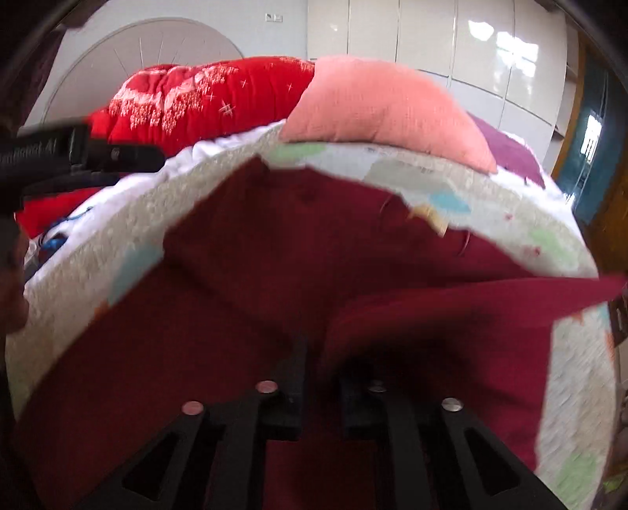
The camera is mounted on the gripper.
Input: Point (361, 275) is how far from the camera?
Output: 6.9 in
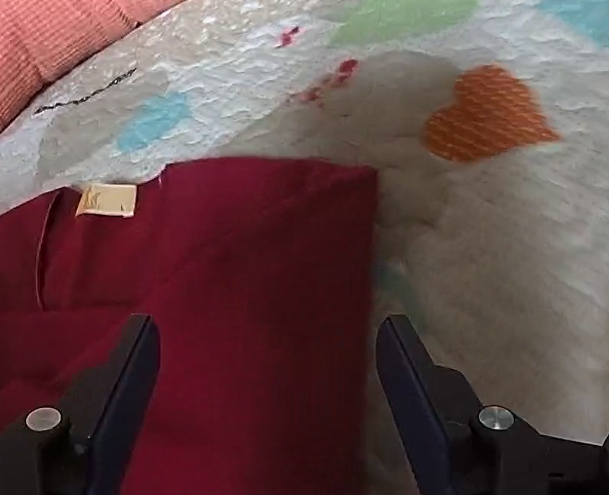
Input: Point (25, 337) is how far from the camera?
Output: 8.9 in
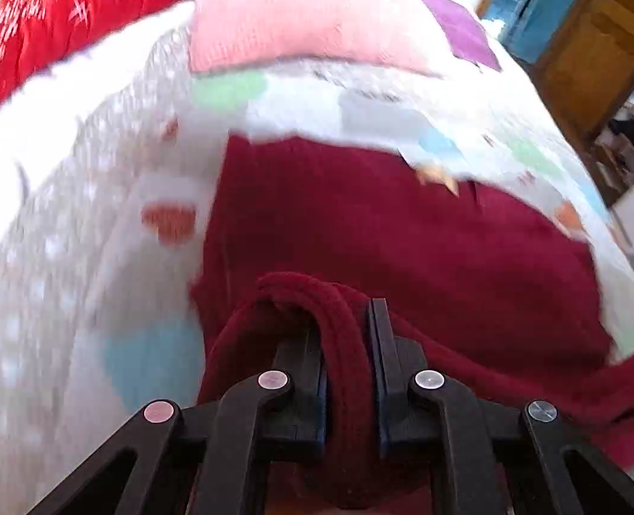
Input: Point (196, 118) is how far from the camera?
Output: 13.3 in
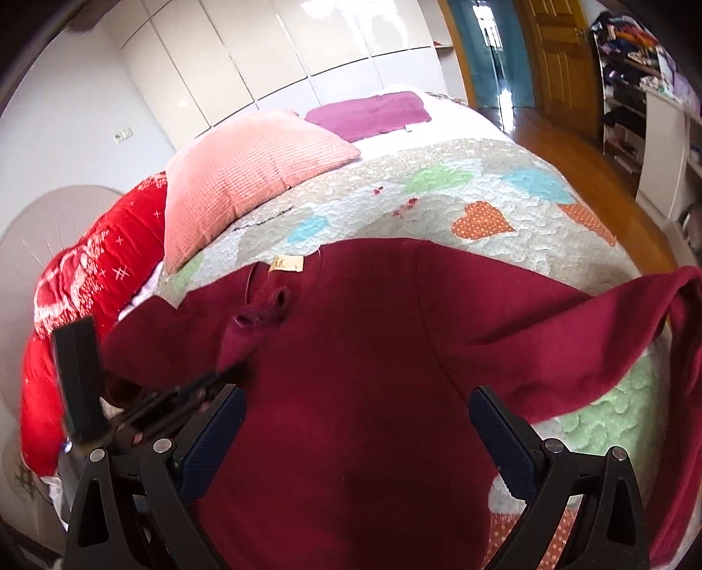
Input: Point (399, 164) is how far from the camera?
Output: 14.8 in
